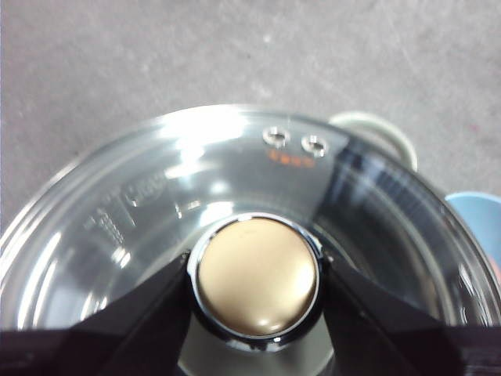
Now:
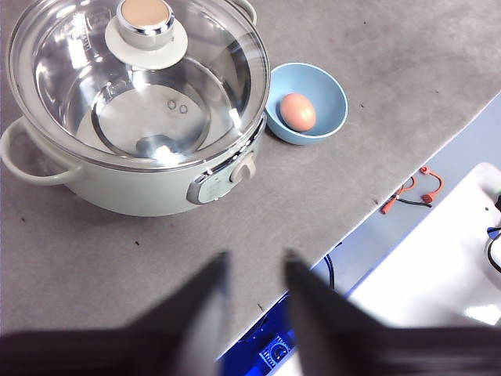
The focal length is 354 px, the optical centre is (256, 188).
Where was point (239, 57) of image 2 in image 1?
[396, 239]
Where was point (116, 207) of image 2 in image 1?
out of view
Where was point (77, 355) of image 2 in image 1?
on the gripper
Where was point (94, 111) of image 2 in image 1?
hidden
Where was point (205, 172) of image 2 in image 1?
out of view
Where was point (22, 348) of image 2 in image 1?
on the gripper
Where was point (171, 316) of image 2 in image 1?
on the gripper
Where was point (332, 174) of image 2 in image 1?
out of view
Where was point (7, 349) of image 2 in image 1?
on the gripper
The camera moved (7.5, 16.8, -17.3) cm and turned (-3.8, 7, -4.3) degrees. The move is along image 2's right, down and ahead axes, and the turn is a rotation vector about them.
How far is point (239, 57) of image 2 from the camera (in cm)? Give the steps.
Same point in image 1: (396, 239)
Lens distortion: small
With the camera's turn undone = (396, 239) rotated by (3.8, -7, 4.3) degrees = (344, 222)
Disparity in y = 222 - 57 = 165 px
Pixels from centre = 222 - 188 = 34 px
Depth = (focal length · move down - pixels from centre · move ahead) / disparity = (354 · 16.8 - 34 · (-17.3)) / 165 = (5947.2 - (-588.2)) / 165 = 6535.4 / 165 = 39.6 cm
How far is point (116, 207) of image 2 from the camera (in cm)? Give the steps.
Same point in image 1: out of view, so can't triangulate
Depth ≈ 36.6 cm
